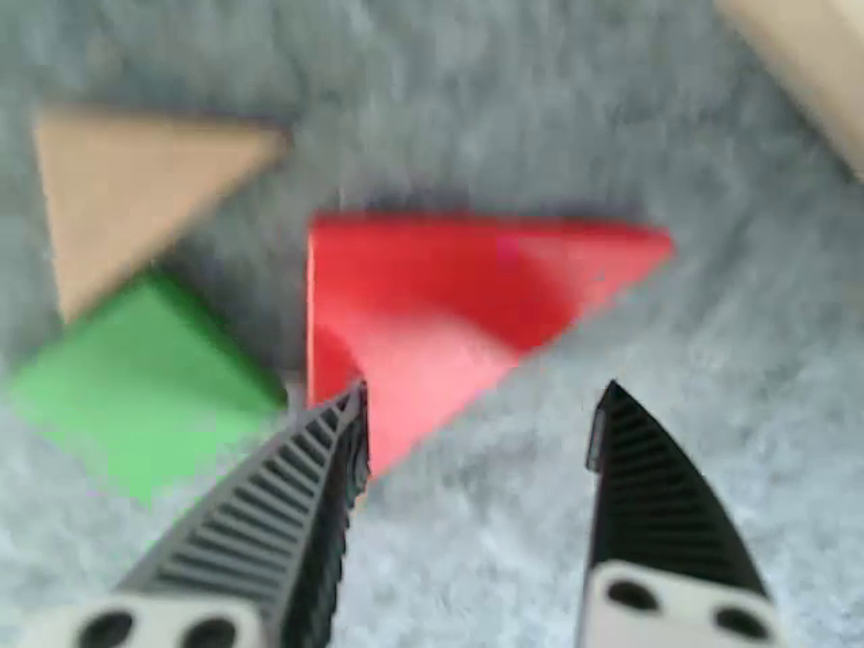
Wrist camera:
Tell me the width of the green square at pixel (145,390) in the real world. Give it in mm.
approximately 34 millimeters
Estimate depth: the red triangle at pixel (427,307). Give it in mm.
approximately 113 millimeters
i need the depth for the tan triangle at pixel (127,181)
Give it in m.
approximately 0.090 meters
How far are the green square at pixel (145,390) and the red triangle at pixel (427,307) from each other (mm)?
approximately 51 millimeters
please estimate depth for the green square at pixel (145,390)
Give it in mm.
approximately 105 millimeters
